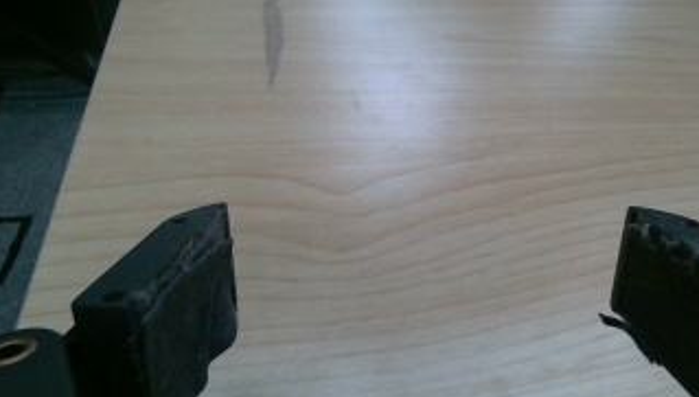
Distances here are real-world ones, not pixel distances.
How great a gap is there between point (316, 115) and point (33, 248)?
93.1 cm

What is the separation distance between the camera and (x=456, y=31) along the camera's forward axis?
0.253 m

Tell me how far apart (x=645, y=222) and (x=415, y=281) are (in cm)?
7.1

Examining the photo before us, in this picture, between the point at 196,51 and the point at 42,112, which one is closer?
the point at 196,51

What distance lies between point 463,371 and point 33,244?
3.330 feet

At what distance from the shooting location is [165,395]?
72 millimetres

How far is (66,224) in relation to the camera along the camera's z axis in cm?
15.0

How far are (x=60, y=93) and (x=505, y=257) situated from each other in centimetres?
136.5

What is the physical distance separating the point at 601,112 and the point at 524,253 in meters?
0.100

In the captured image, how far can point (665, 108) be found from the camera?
21.8cm

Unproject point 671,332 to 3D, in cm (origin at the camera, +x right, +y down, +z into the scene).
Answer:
(5.6, 2.3, 7.8)

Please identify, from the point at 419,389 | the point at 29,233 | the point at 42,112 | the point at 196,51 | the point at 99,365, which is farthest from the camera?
the point at 42,112

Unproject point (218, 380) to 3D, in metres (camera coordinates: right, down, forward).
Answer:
(-0.033, 0.046, 0.119)

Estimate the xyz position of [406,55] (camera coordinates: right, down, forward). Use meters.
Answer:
(0.028, -0.069, 0.232)

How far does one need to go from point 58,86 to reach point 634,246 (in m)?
1.442

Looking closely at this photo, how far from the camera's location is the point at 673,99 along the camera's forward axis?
0.738ft

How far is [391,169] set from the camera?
176 millimetres

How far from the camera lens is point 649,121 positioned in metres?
0.210

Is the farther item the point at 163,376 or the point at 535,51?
the point at 535,51

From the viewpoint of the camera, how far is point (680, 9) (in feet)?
0.980

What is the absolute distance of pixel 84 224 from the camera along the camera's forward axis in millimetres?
150

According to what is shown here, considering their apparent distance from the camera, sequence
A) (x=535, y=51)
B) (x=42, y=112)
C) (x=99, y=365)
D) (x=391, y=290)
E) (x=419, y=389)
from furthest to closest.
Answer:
(x=42, y=112)
(x=535, y=51)
(x=391, y=290)
(x=419, y=389)
(x=99, y=365)

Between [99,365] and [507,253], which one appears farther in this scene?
[507,253]
